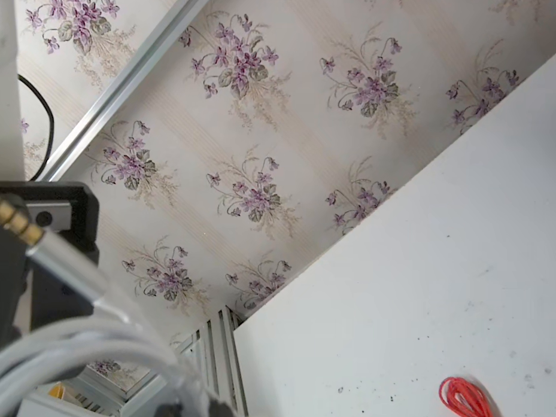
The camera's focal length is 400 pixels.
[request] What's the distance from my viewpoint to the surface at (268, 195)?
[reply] 67.6 centimeters
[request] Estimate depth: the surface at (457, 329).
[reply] 46.4 centimeters
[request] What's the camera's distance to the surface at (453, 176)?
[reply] 59.3 centimeters
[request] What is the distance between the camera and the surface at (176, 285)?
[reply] 70.6 centimeters
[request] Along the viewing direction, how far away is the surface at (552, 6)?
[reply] 65.4 centimeters
